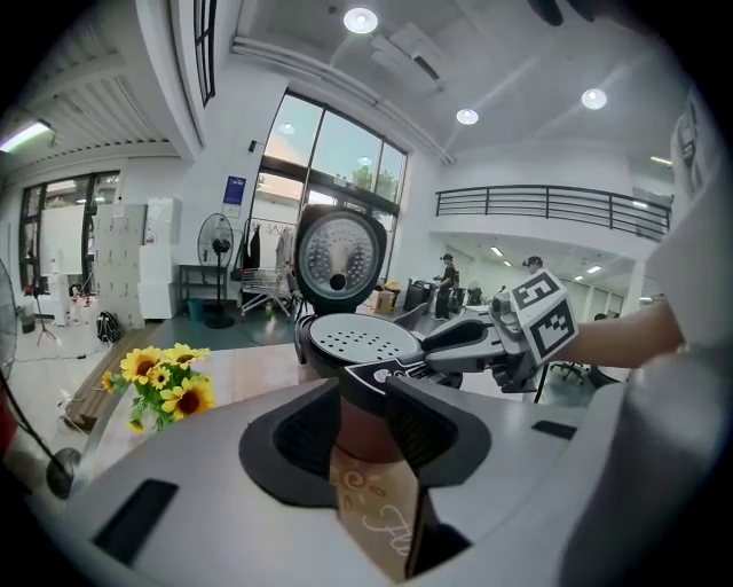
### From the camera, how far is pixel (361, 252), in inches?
Looks like 18.8 inches.

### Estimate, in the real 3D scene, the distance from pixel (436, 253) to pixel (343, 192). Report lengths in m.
They're about 3.742 meters apart.

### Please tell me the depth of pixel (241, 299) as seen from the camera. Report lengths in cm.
Estimated at 253.6 centimeters.

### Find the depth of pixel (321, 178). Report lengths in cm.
Around 311.3 centimeters.

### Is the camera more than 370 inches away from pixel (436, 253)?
no

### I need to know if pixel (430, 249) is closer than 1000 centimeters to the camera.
yes

